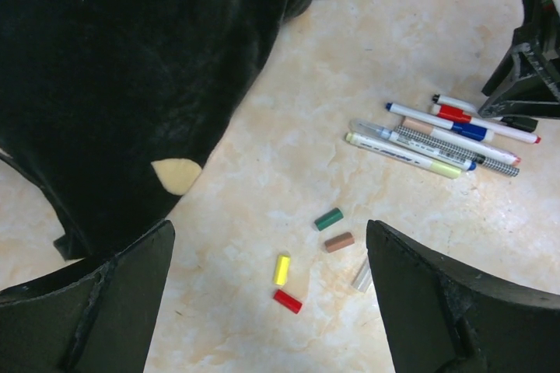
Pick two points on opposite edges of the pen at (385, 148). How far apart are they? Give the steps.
True span ≈ 12.3 cm
Edge pixels: (346, 135), (459, 174)
Span in the image = sqrt((459 - 346)^2 + (174 - 135)^2) = 120 px
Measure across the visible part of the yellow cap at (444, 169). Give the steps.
True span ≈ 3.0 cm
Edge pixels: (431, 165), (459, 175)
Span in the image = sqrt((459 - 431)^2 + (175 - 165)^2) = 30 px
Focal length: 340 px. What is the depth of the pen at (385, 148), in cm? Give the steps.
Depth = focal length * true span / span in the image = 340 * 12.3 / 120 = 34.9 cm
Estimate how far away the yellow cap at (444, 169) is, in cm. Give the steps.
Depth = focal length * true span / span in the image = 340 * 3.0 / 30 = 34.0 cm
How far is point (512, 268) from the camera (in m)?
0.34
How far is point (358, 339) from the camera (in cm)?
34.7
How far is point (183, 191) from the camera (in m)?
0.38
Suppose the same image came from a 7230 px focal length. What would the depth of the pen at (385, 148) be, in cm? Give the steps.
Depth = focal length * true span / span in the image = 7230 * 12.3 / 120 = 741.1 cm
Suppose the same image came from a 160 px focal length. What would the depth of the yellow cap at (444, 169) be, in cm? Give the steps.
Depth = focal length * true span / span in the image = 160 * 3.0 / 30 = 16.0 cm
